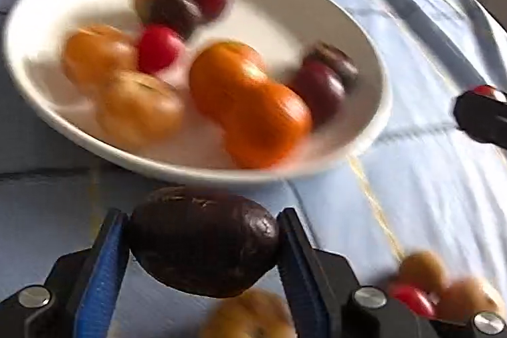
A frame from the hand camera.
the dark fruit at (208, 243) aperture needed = 1.6 inches
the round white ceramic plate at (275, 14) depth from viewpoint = 13.5 inches
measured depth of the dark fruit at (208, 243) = 4.1 inches
